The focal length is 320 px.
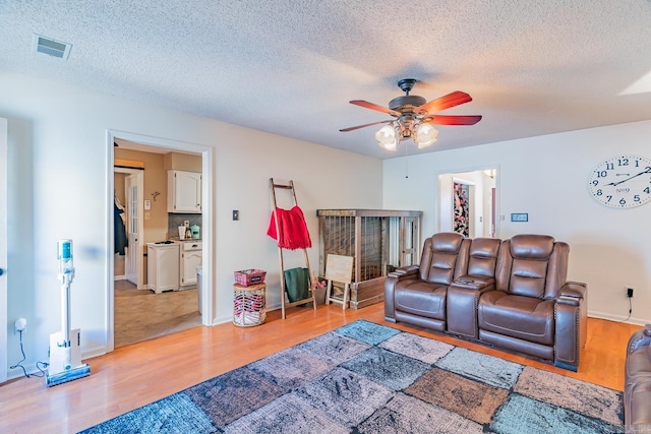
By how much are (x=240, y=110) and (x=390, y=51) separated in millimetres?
1881

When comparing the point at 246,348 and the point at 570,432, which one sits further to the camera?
the point at 246,348

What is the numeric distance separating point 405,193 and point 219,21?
4864 millimetres

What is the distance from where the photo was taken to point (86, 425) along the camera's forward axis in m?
2.03

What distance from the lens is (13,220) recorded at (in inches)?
102

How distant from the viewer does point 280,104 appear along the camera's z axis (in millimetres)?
3270

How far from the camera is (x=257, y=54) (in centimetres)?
224

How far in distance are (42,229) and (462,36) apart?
353 cm

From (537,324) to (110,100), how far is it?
4470 mm

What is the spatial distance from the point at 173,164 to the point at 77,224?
3.19 meters

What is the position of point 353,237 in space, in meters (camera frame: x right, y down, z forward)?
(0.41, 0.30, 4.80)

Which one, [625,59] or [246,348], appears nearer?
[625,59]

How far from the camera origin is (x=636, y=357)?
6.60ft

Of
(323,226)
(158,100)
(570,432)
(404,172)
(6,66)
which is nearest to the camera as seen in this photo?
(570,432)

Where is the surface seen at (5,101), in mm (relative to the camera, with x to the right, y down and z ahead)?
(-2541, -921, 2572)

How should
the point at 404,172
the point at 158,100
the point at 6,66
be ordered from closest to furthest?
the point at 6,66 < the point at 158,100 < the point at 404,172

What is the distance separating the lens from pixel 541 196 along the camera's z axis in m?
4.57

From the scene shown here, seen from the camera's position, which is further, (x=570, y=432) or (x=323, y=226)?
(x=323, y=226)

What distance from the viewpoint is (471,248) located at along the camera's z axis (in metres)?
4.06

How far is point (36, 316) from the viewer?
8.91 feet

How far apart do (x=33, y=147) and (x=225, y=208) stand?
1.83 meters

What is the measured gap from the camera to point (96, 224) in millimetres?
3010

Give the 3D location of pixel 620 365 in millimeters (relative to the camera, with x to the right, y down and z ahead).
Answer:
(2572, 1292, 2818)
